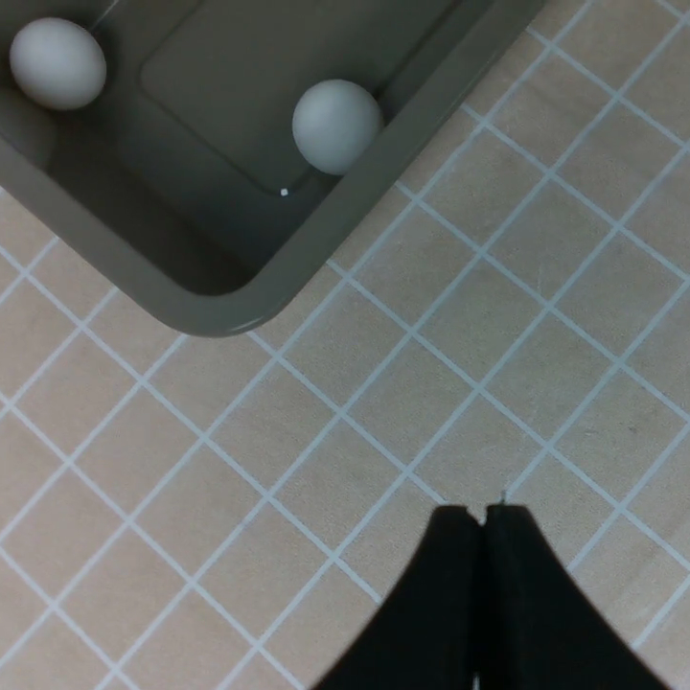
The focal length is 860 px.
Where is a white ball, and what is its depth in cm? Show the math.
Position in the image: (56, 49)
Endpoints: (27, 95), (88, 33)
Span in the image = √((88 - 27)² + (95 - 33)²) = 87 px
Physical span ≈ 3.9 cm
Distance from the camera = focal length · physical span / span in the image = 860 · 3.9 / 87 = 38.6 cm
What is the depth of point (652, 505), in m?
0.362
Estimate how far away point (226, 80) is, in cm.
41.1
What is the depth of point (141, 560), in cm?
37.8
